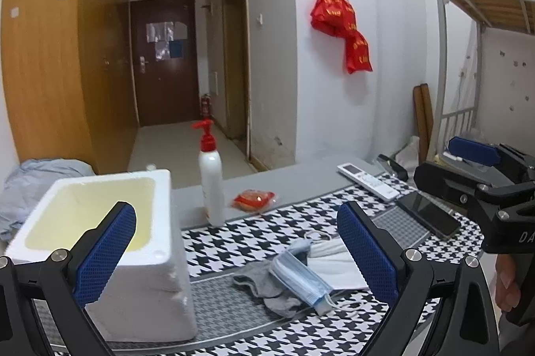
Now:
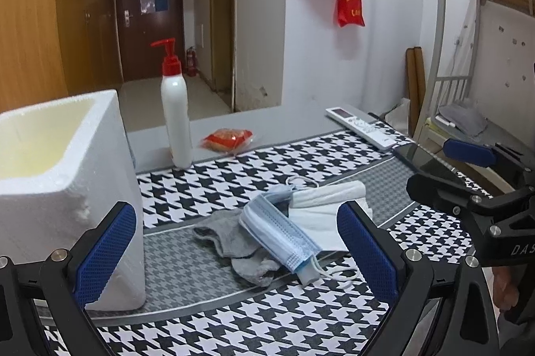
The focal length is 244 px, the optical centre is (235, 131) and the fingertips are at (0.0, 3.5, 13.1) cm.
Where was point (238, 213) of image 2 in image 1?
[267, 263]
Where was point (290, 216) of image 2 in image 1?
[308, 264]
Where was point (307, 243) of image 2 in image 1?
[322, 285]
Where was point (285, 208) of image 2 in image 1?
[304, 257]
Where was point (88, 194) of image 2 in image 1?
[175, 262]
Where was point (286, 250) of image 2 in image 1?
[306, 290]
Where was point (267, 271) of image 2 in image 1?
[292, 306]
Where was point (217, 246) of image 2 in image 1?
[253, 289]
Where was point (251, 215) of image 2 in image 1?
[279, 266]
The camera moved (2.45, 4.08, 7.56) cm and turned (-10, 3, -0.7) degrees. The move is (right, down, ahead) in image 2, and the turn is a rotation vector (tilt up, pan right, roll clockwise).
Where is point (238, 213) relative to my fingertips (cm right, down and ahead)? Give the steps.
Match in image 1: (267, 263)
Lens distortion: too large to triangulate
Estimated depth: about 27.4 cm
Right of the camera: about 0.3 cm
Down from the camera: about 9.5 cm
Offset = (right, down, depth) - fingertips = (0.3, 9.5, 27.4) - (0.0, 3.5, 13.1) = (0.3, 6.0, 14.3) cm
Would the fingertips close on that exact spot? no
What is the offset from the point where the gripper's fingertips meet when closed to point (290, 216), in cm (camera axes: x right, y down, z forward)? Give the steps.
Match in image 1: (308, 264)
Lens distortion: too large to triangulate
Estimated depth: about 27.4 cm
Right of the camera: about 6.5 cm
Down from the camera: about 10.1 cm
Offset = (right, down, depth) - fingertips = (6.5, 10.1, 27.4) - (0.0, 3.5, 13.1) = (6.5, 6.6, 14.3) cm
Would the fingertips close on that exact spot? no
